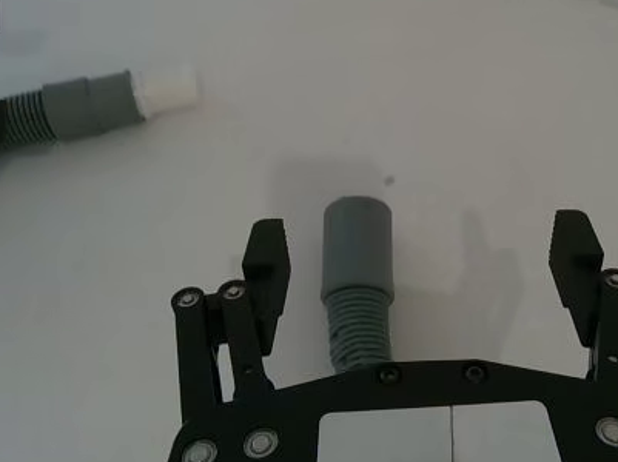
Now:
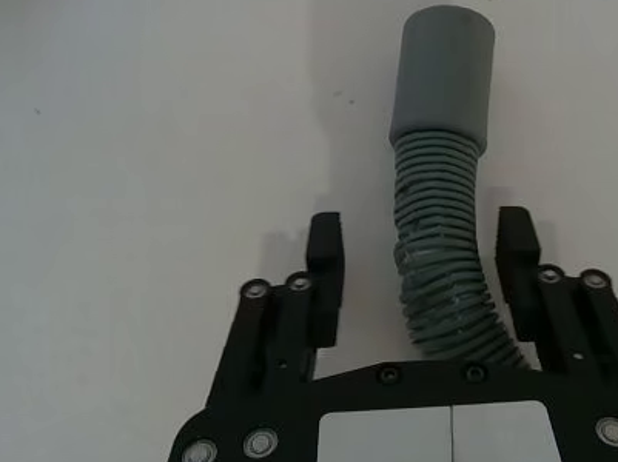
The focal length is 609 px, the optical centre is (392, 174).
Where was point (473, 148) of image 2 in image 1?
[384, 298]
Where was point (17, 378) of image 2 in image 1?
out of view
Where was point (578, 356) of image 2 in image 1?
on the gripper
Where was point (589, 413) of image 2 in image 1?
on the gripper
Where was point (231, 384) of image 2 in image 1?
on the gripper
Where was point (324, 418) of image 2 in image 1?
on the gripper
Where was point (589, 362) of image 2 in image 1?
on the gripper
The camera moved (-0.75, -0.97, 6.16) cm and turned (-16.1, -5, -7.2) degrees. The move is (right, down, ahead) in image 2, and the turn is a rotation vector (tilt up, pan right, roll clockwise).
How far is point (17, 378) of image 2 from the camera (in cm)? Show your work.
In image 1: out of view, so can't triangulate
Depth: about 17.0 cm
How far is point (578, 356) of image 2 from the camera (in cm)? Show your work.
In image 1: it moves with the camera, so can't triangulate
Depth: about 12.9 cm
